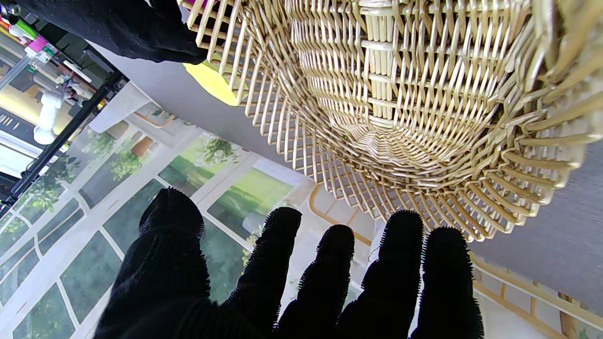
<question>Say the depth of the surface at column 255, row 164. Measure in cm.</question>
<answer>69.1 cm.</answer>
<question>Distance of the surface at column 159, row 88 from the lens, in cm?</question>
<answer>73.2 cm.</answer>
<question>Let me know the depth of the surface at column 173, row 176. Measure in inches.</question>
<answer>29.6 in.</answer>
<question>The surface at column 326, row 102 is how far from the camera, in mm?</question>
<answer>258 mm.</answer>
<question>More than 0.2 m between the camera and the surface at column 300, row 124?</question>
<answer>Yes.</answer>
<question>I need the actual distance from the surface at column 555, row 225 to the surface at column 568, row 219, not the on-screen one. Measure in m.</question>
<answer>0.020 m.</answer>
